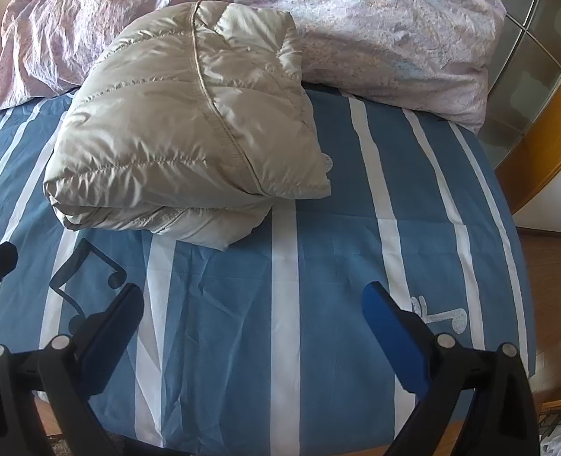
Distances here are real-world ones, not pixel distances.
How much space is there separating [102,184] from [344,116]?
1.206ft

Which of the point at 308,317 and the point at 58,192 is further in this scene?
the point at 308,317

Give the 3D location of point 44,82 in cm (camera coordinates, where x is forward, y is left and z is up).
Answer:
(31.6, 47.8, 29.8)

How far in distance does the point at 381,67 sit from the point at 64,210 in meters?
0.485

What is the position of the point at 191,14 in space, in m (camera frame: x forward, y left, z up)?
(0.227, 0.099, 0.254)

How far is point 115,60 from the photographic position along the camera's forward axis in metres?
0.199

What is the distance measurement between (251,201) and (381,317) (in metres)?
0.163

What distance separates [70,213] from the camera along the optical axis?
18.4cm

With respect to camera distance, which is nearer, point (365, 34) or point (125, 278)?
point (125, 278)

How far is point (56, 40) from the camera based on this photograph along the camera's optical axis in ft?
0.871

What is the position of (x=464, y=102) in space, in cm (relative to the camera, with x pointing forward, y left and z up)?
(40.5, -39.1, 24.7)

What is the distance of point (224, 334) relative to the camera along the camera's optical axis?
0.234 meters

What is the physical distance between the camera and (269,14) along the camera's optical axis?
231mm

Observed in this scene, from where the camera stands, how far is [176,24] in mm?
220

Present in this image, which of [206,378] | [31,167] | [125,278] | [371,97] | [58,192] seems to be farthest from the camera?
[371,97]

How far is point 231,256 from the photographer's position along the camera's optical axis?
0.270 metres

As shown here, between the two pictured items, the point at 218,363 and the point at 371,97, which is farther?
the point at 371,97

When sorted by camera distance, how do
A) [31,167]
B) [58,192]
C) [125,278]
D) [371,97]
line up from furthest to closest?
1. [371,97]
2. [31,167]
3. [125,278]
4. [58,192]

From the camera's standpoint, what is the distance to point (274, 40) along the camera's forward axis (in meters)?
0.243

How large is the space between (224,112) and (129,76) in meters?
0.107

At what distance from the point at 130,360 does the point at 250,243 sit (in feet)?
0.577

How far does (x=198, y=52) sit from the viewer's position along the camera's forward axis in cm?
22.0

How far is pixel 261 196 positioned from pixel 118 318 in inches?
6.62
